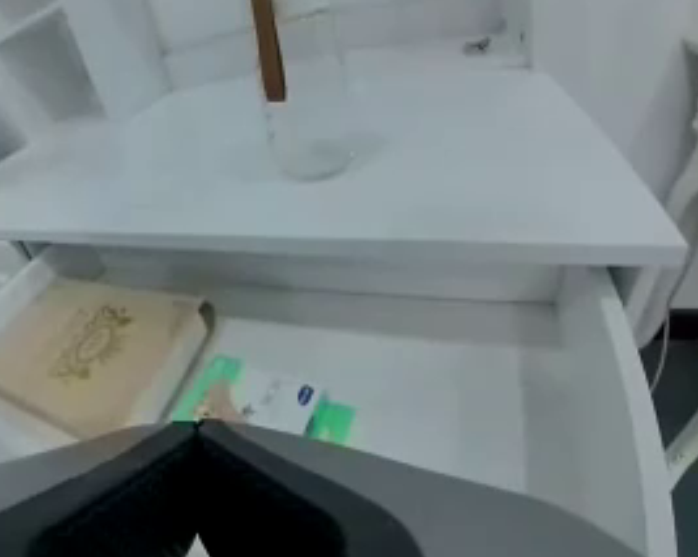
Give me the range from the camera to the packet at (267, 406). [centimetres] about 29.0 centimetres
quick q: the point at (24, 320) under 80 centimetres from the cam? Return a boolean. true
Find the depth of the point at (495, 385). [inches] about 12.9 inches
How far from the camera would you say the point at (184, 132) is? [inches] about 19.7 inches
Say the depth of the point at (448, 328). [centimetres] about 37.5 centimetres
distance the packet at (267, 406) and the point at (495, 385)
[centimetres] about 18.0 centimetres
